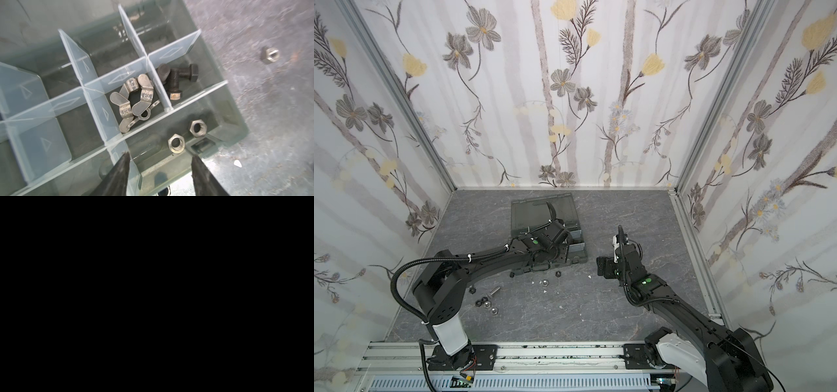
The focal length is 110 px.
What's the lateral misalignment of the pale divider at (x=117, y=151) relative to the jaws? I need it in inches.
left 1.8 inches
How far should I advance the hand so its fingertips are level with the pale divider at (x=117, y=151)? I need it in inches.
~0.8 inches
